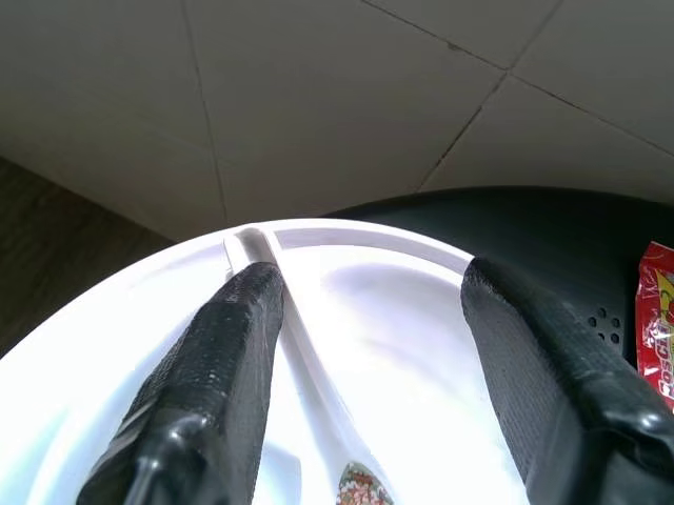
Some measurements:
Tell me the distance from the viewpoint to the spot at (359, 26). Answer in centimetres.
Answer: 22.8 centimetres
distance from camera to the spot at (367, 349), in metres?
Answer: 0.139 metres
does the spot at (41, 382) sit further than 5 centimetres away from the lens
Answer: yes
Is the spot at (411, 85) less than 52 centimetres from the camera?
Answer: yes
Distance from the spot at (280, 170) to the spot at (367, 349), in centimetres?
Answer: 30.8 centimetres
